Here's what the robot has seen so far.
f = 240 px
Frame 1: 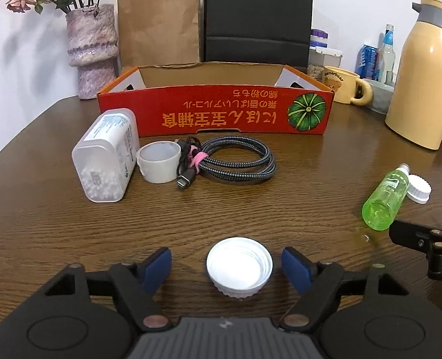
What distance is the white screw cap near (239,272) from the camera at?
About 0.138 metres
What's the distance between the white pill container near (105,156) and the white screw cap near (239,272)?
About 0.137 metres
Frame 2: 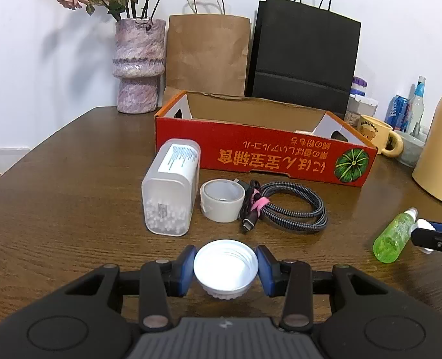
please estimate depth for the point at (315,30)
About 0.458 metres
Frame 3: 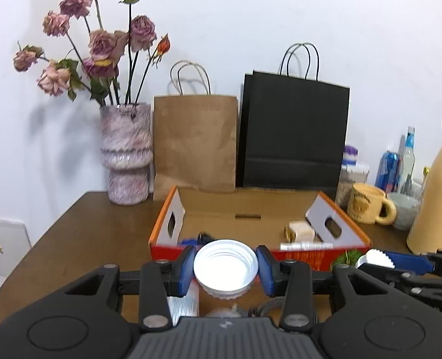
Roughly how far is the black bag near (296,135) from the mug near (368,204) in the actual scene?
About 0.250 metres
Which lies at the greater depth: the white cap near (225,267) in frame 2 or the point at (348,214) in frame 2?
The point at (348,214) in frame 2
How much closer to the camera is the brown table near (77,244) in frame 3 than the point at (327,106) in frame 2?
0.168 metres
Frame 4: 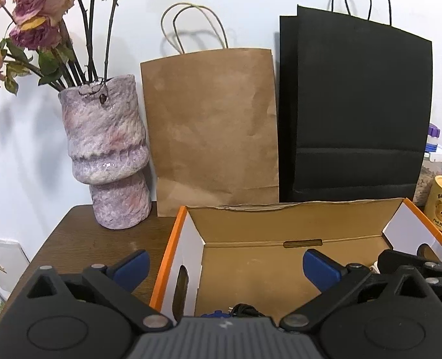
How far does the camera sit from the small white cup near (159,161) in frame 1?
About 0.222 metres
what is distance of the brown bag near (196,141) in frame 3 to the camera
About 0.570 metres
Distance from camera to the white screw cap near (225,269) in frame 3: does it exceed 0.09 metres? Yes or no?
Yes
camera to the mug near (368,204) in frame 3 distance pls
About 0.511 metres
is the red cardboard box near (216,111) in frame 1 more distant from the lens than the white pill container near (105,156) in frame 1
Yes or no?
Yes
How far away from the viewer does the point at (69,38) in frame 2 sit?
About 0.530 metres
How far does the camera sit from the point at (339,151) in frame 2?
About 0.312 metres
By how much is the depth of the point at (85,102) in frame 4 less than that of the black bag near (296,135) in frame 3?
0.261 metres
